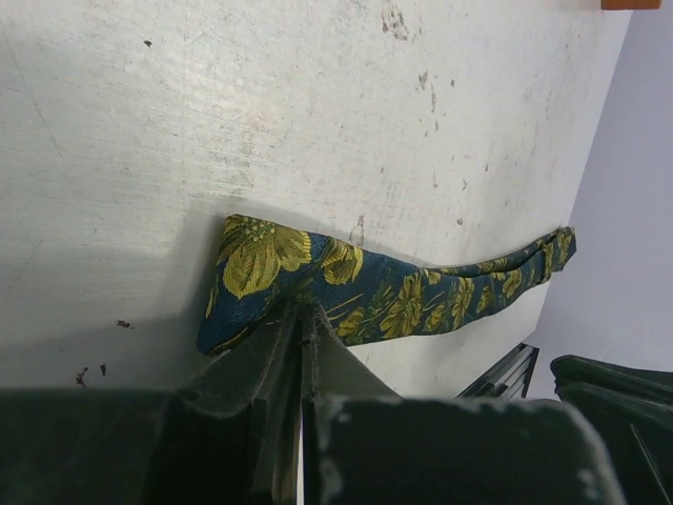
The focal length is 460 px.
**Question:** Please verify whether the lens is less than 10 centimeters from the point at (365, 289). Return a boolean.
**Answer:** False

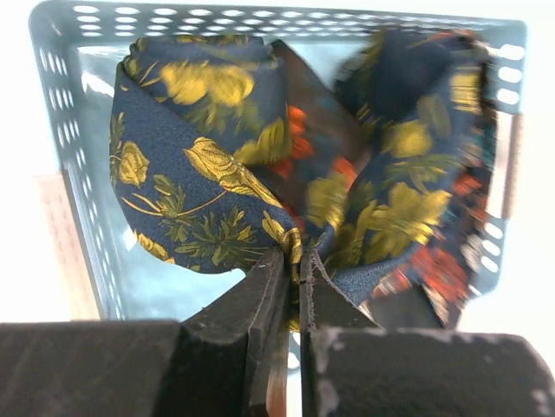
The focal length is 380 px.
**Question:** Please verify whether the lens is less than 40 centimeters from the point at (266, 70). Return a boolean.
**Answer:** True

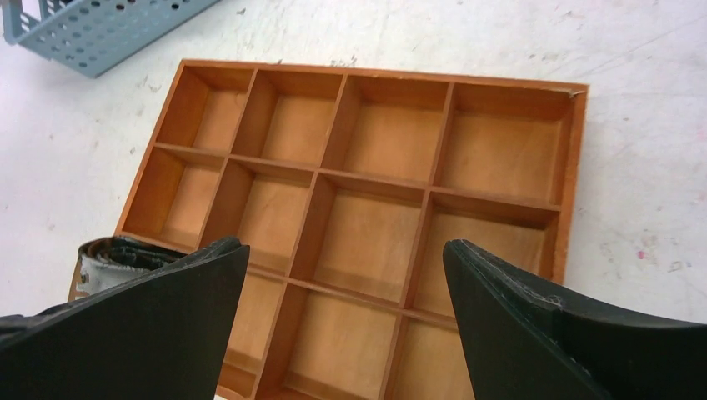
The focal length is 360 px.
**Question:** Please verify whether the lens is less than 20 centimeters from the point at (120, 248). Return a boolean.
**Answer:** False

